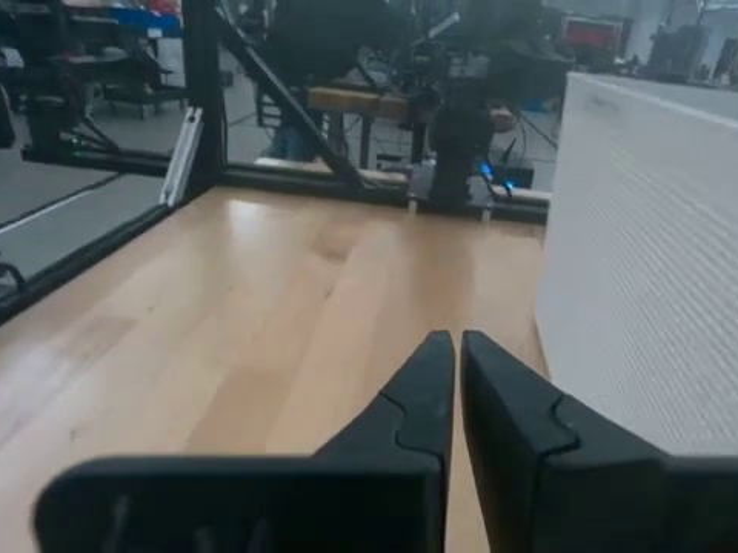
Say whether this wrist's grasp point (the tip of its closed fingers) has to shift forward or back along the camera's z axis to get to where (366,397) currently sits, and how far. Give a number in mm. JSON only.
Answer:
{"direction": "forward", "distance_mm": 250}

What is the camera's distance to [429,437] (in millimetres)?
62

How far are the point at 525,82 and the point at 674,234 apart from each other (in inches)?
15.12

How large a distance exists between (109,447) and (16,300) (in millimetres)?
202

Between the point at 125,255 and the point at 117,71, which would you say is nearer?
the point at 125,255

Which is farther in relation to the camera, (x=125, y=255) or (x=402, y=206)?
(x=402, y=206)

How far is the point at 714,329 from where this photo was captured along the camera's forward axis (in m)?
0.16

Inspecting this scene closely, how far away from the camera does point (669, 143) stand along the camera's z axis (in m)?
0.21

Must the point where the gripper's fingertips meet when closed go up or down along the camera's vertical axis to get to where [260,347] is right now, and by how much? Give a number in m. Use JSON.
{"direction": "down", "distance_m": 0.038}

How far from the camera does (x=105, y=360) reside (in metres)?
0.38

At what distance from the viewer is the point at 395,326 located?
0.45 m

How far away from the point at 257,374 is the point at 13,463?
0.14 m

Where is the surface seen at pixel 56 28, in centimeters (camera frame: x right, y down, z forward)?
(-41.8, -33.4, 70.6)

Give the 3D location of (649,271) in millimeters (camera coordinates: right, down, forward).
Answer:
(133, -3, 223)

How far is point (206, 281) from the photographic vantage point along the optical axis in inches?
19.53

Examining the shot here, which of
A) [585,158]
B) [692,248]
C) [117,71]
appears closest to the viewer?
[692,248]

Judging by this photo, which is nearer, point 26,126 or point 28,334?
point 28,334

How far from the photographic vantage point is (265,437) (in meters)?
0.32

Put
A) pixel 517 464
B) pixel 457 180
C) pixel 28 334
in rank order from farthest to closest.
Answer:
pixel 457 180, pixel 28 334, pixel 517 464

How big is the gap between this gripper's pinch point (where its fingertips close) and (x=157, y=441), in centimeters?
26.4

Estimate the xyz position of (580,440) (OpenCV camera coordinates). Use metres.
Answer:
(0.026, 0.020, 0.059)

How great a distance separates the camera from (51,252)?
52.4 cm

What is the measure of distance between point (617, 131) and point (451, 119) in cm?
41.5

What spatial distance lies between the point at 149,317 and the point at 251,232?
20.3 centimetres

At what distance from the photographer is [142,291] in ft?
1.55

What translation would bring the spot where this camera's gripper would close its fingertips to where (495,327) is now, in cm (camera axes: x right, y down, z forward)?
(9.7, 2.9, 34.4)

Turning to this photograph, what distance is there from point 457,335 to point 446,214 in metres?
0.32
